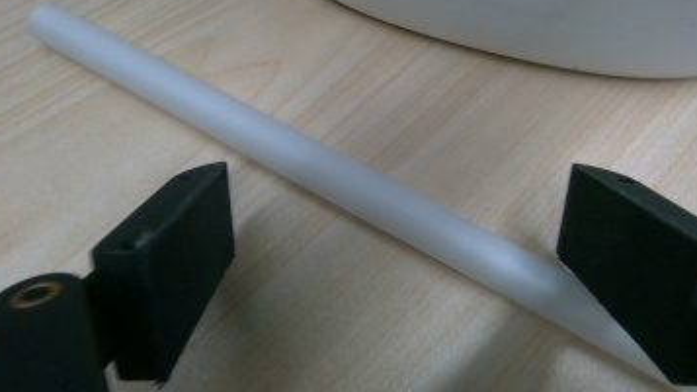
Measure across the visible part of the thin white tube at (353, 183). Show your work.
True size ≈ 1.1 cm
Endpoints: (342, 205), (363, 166)
Size in pixels = √((363 - 342)² + (205 - 166)²) = 44 px
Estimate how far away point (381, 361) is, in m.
0.093
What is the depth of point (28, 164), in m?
0.111
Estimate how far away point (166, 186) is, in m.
0.079
